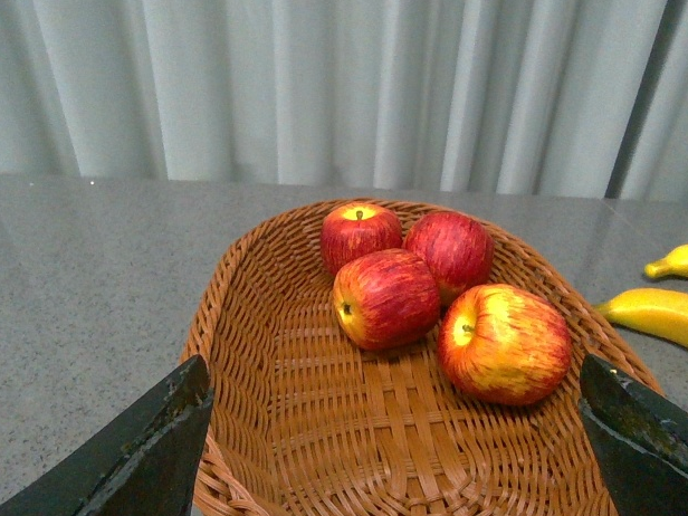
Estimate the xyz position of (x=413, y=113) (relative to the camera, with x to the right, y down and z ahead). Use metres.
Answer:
(0.096, -0.199, 0.616)

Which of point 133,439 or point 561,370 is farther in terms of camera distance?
point 561,370

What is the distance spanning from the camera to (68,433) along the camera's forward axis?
0.257 m

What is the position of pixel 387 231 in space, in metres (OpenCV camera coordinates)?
(0.033, -0.020, 0.341)

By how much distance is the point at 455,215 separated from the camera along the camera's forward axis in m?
0.330

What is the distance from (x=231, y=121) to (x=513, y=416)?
55.1 centimetres

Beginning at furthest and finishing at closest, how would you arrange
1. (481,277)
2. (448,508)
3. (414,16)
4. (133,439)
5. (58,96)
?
(58,96)
(414,16)
(481,277)
(448,508)
(133,439)

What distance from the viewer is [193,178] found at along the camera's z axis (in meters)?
0.655

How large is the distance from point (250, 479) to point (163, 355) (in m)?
0.163

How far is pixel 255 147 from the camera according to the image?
0.662 metres

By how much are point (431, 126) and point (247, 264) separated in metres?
0.411

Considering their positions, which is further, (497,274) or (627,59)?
(627,59)

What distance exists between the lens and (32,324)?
348 millimetres

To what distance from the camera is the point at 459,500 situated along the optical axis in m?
0.215

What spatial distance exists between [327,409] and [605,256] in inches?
14.98

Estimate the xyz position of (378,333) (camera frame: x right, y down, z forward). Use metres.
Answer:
(0.021, 0.047, 0.279)

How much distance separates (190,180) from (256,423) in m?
0.496

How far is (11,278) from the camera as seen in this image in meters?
0.407

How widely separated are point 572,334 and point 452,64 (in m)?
0.438

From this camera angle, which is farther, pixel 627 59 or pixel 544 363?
pixel 627 59

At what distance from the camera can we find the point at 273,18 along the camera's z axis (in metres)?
0.544

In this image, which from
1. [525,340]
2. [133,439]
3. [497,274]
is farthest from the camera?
[497,274]

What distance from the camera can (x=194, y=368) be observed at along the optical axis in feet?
0.291
